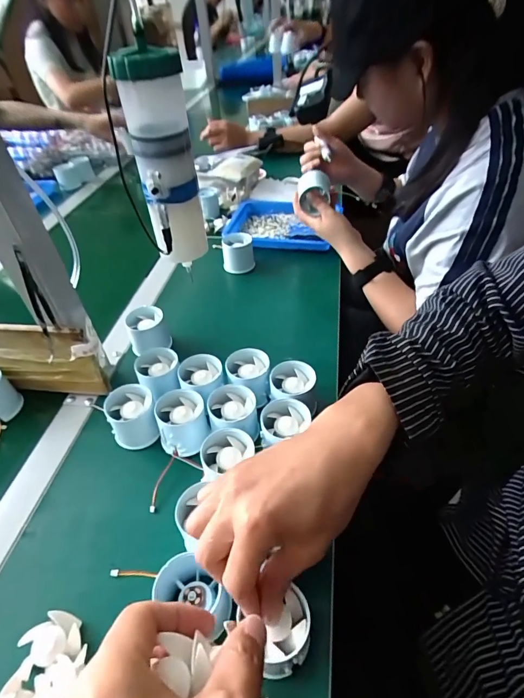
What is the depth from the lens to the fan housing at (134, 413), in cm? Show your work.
Edge pixels: (125, 384), (137, 450)
True span across the view ≈ 7.5 cm
Span in the image = √((137 - 125)² + (450 - 384)²) = 67 px
Focal length ≈ 390 px
Distance = focal length × true span / span in the image = 390 × 7.5 / 67 = 43.7 cm
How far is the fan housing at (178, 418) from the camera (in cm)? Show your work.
Edge pixels: (182, 389), (182, 457)
True span across the view ≈ 7.4 cm
Span in the image = 457 - 389 = 68 px
Distance = focal length × true span / span in the image = 390 × 7.4 / 68 = 42.4 cm
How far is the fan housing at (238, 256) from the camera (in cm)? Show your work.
Edge pixels: (238, 232), (238, 274)
True span across the view ≈ 7.4 cm
Span in the image = 274 - 232 = 42 px
Distance = focal length × true span / span in the image = 390 × 7.4 / 42 = 68.7 cm
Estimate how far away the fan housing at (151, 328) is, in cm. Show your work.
Edge pixels: (141, 306), (153, 348)
True span across the view ≈ 6.1 cm
Span in the image = √((153 - 141)² + (348 - 306)²) = 44 px
Distance = focal length × true span / span in the image = 390 × 6.1 / 44 = 54.1 cm
